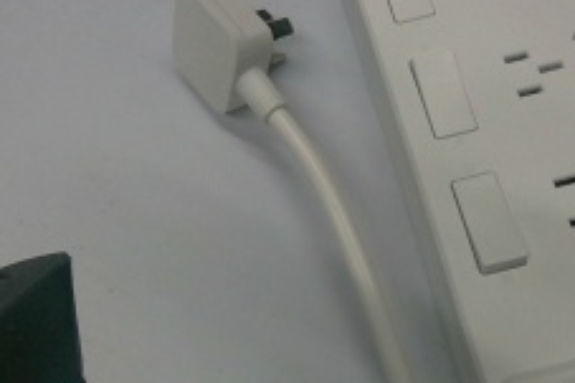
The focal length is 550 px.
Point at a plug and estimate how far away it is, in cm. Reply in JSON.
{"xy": [229, 34], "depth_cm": 17.4}
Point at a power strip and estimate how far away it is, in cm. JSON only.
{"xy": [561, 178], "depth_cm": 16.3}
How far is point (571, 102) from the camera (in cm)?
17.0
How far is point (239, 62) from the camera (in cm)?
17.9
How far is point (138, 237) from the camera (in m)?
0.197
